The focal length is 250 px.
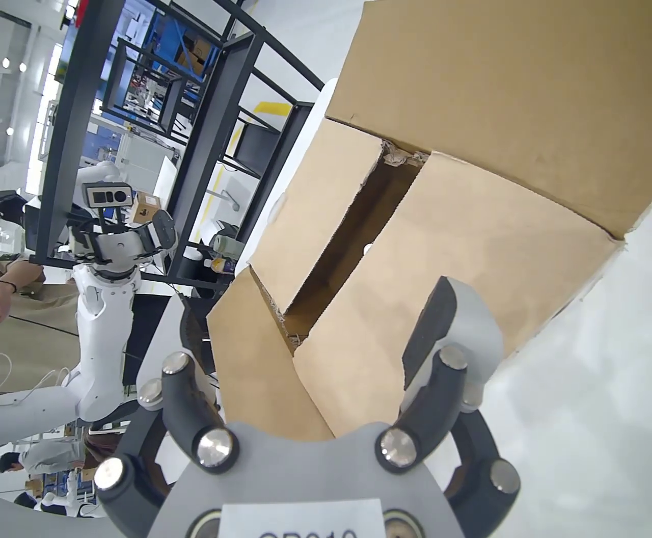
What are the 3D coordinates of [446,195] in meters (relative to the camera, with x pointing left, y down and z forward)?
(-0.094, -0.052, 0.176)

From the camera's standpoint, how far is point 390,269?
0.194 metres

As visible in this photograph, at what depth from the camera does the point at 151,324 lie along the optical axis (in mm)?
878

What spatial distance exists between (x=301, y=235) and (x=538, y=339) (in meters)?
0.283

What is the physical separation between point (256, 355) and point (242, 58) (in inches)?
30.10

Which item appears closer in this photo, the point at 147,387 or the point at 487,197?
the point at 147,387

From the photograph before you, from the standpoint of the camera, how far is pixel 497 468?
6.2cm

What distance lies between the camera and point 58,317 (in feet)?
2.261

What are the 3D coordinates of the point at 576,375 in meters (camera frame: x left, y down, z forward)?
(-0.250, 0.103, 0.217)

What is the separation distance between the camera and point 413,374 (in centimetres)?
8.2

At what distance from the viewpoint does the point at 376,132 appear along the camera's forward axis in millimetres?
243

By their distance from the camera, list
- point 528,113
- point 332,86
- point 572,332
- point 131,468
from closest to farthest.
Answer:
point 131,468
point 528,113
point 572,332
point 332,86

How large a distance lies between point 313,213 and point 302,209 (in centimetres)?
2.1

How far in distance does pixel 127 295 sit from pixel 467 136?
1.896ft

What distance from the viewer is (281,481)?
0.053 meters

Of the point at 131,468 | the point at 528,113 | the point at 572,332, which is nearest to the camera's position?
the point at 131,468

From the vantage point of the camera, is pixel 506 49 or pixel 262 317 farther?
pixel 262 317

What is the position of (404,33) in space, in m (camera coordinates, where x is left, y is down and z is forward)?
(-0.084, -0.224, 0.218)

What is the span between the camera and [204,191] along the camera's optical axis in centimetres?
69.9

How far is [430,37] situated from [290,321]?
0.322 meters

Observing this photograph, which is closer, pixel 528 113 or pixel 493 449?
pixel 493 449

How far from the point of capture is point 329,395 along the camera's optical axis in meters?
0.222

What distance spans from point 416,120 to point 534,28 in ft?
0.319
